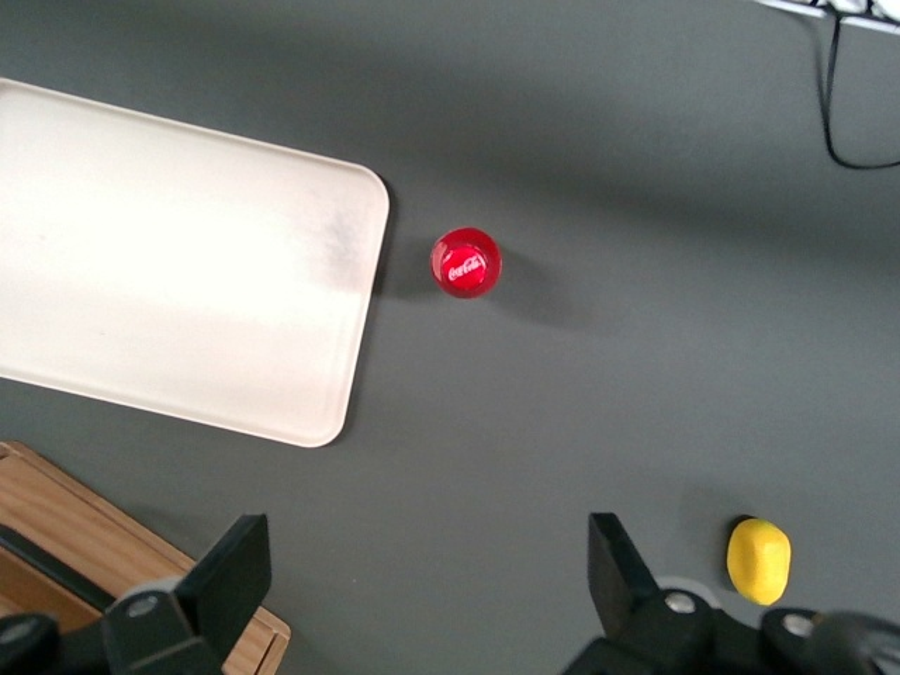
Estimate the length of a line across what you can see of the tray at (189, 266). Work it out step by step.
Physical size ~ 27.0 cm
Edges: (136, 407), (200, 128)
Apparent size = sqrt((200 - 136)**2 + (407 - 128)**2) = 286 px
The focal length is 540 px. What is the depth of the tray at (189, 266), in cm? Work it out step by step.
Distance from the camera = focal length * physical size / apparent size = 540 * 27.0 / 286 = 51.0 cm
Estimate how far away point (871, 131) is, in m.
0.481
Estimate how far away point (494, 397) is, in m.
0.519
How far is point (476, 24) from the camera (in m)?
0.465
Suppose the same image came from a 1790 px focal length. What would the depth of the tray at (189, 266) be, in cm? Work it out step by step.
Distance from the camera = focal length * physical size / apparent size = 1790 * 27.0 / 286 = 169.0 cm
